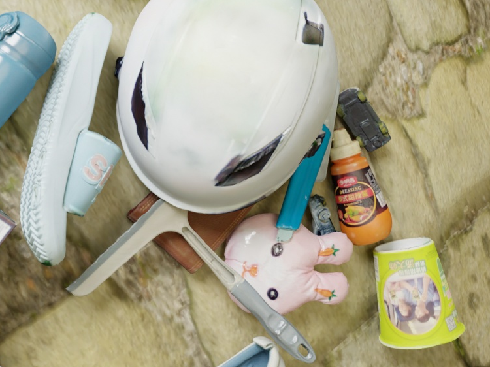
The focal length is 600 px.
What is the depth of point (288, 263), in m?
0.680
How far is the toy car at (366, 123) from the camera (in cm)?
78.0
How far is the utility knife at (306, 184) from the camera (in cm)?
70.3
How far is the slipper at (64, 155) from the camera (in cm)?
57.8
